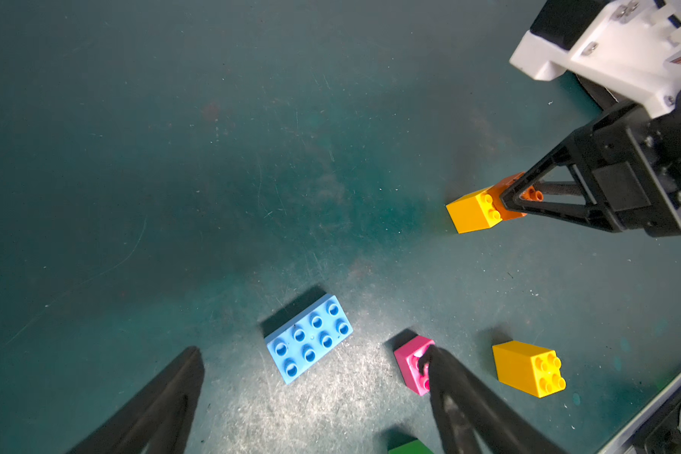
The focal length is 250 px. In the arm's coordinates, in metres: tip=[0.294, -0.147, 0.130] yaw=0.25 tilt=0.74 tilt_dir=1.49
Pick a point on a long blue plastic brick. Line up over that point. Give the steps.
Long blue plastic brick: pixel (319, 328)
Going straight down, the gripper lands at: (273, 322)
Gap right in the picture ≈ 0.031 m
Gap up in the picture ≈ -0.003 m
Picture right, in the arm's axes = (cos(yaw), sin(yaw)) = (cos(0.25), sin(0.25)) = (0.969, 0.247)
Picture up, in the arm's axes = (-sin(yaw), cos(yaw)) = (-0.247, 0.969)
Move = gap right × picture right + gap up × picture up = 0.031 × (0.969, 0.247) + (-0.003) × (-0.247, 0.969) = (0.031, 0.005) m
Goal = tip + move = (0.294, -0.147) + (0.031, 0.005) = (0.325, -0.142) m
Distance to move = √(0.031² + 0.005²) = 0.031 m
Already lined up (within 0.02 m)? 0.031 ≥ 0.02, so no
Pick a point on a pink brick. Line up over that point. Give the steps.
Pink brick: pixel (407, 355)
Going straight down, the gripper lands at: (273, 322)
Gap right in the picture ≈ 0.113 m
Gap up in the picture ≈ -0.028 m
Picture right, in the arm's axes = (cos(yaw), sin(yaw)) = (cos(0.25), sin(0.25)) = (0.969, 0.247)
Picture up, in the arm's axes = (-sin(yaw), cos(yaw)) = (-0.247, 0.969)
Move = gap right × picture right + gap up × picture up = 0.113 × (0.969, 0.247) + (-0.028) × (-0.247, 0.969) = (0.116, 0.001) m
Goal = tip + move = (0.294, -0.147) + (0.116, 0.001) = (0.410, -0.146) m
Distance to move = √(0.116² + 0.001²) = 0.116 m
Already lined up (within 0.02 m)? 0.116 ≥ 0.02, so no
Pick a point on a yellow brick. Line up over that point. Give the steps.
Yellow brick: pixel (528, 364)
Going straight down, the gripper lands at: (273, 322)
Gap right in the picture ≈ 0.223 m
Gap up in the picture ≈ -0.038 m
Picture right, in the arm's axes = (cos(yaw), sin(yaw)) = (cos(0.25), sin(0.25)) = (0.969, 0.247)
Picture up, in the arm's axes = (-sin(yaw), cos(yaw)) = (-0.247, 0.969)
Move = gap right × picture right + gap up × picture up = 0.223 × (0.969, 0.247) + (-0.038) × (-0.247, 0.969) = (0.225, 0.018) m
Goal = tip + move = (0.294, -0.147) + (0.225, 0.018) = (0.519, -0.129) m
Distance to move = √(0.225² + 0.018²) = 0.226 m
Already lined up (within 0.02 m)? 0.226 ≥ 0.02, so no
